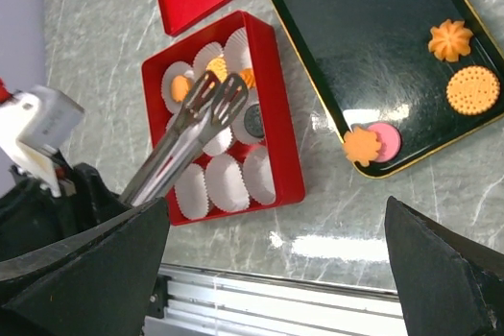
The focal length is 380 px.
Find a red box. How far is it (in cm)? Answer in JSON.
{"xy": [278, 141], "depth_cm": 45.9}
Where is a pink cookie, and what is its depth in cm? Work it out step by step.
Pixel: (388, 134)
Opposite edges: (382, 123), (390, 159)
Apparent span = √((390 − 382)² + (159 − 123)²) = 37 px
Real span ≈ 4.1 cm
Depth = focal length × real span ÷ apparent span = 380 × 4.1 ÷ 37 = 42.1 cm
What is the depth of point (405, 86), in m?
0.42
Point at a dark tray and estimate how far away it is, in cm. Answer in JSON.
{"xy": [358, 19], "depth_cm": 44.7}
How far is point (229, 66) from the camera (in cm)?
51.6
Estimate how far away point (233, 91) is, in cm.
38.2
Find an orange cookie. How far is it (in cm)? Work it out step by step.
Pixel: (473, 90)
Opposite edges: (473, 66), (473, 114)
Apparent span = 114 − 66 = 48 px
Real span ≈ 4.8 cm
Depth = focal length × real span ÷ apparent span = 380 × 4.8 ÷ 48 = 38.0 cm
